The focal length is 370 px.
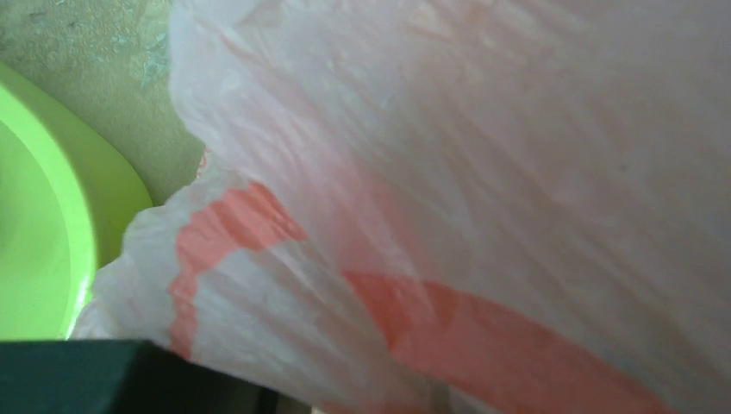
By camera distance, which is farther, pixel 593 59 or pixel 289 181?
pixel 593 59

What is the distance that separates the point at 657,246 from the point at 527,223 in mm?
58

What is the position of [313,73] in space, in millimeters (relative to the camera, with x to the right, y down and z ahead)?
(-27, -63, 169)

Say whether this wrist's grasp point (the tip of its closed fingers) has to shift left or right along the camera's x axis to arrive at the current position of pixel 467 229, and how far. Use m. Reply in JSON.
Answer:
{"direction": "right", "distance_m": 0.049}

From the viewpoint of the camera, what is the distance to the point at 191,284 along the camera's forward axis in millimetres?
74

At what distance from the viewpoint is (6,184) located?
0.183 meters

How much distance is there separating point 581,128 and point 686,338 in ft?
0.332

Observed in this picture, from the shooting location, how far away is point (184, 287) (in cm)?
7.3

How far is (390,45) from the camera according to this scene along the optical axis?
0.172 m

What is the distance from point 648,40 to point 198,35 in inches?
7.96

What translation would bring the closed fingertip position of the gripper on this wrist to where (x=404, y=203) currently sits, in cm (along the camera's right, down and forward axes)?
(2.2, -2.7, 0.9)

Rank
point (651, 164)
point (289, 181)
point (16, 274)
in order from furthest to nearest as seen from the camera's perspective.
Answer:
1. point (16, 274)
2. point (651, 164)
3. point (289, 181)

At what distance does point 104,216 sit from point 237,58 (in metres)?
0.090

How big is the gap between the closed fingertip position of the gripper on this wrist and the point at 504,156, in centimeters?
8.6

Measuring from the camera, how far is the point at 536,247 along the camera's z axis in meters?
0.160

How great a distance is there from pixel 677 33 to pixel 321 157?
163 millimetres

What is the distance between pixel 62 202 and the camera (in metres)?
0.108

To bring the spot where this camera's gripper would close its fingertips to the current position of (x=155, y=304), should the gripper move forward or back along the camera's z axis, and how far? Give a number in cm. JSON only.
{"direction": "back", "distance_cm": 7.7}

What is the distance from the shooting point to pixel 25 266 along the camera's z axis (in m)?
0.187

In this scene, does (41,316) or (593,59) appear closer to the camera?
(593,59)

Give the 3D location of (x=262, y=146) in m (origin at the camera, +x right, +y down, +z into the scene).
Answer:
(-0.043, -0.025, 0.147)

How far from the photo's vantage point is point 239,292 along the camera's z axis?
0.074 metres

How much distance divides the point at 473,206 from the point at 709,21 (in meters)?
0.128

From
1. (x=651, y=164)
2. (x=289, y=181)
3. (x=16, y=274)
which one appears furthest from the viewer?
(x=16, y=274)

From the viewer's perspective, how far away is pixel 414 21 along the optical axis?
0.555 feet

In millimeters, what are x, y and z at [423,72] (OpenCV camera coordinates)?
(24, -64, 171)

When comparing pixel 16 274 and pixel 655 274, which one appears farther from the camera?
pixel 16 274
